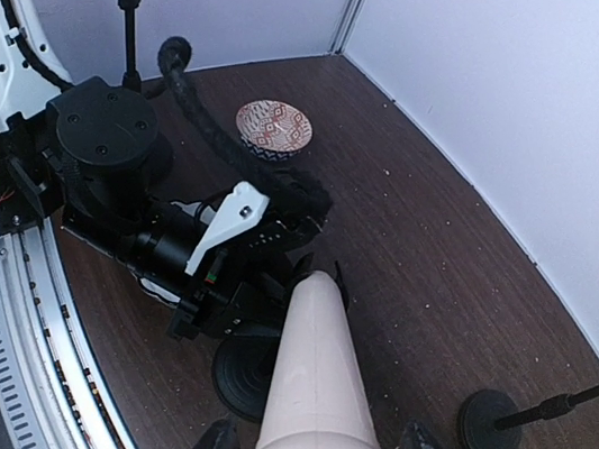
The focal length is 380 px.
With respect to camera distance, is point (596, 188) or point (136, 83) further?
point (596, 188)

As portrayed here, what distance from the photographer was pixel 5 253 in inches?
15.11

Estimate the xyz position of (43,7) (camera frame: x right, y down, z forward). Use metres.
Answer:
(-0.415, -0.351, 0.450)

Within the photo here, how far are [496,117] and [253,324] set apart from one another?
2.065ft

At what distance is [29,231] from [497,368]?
0.677 m

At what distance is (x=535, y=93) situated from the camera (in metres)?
0.566

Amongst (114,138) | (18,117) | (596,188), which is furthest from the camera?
(596,188)

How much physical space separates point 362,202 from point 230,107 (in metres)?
0.285

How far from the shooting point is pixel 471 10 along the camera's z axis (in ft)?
1.988

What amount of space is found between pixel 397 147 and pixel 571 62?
1.213ft

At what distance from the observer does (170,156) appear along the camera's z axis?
531 millimetres

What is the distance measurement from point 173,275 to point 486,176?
665 mm

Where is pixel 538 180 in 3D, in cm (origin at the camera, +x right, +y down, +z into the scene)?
(44.4, -8.5, 61.0)

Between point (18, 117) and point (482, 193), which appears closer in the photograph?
point (18, 117)

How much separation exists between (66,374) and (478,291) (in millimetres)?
581

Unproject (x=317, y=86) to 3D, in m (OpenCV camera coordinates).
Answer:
(0.036, -0.286, 0.759)

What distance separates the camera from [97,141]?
177 millimetres

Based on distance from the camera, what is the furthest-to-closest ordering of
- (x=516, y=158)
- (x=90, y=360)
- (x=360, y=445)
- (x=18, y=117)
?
1. (x=516, y=158)
2. (x=90, y=360)
3. (x=18, y=117)
4. (x=360, y=445)

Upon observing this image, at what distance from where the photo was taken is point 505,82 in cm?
60.8

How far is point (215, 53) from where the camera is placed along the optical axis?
2.432ft

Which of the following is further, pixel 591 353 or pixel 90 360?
pixel 591 353

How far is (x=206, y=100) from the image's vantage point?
2.106ft

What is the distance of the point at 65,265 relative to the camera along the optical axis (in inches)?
16.00
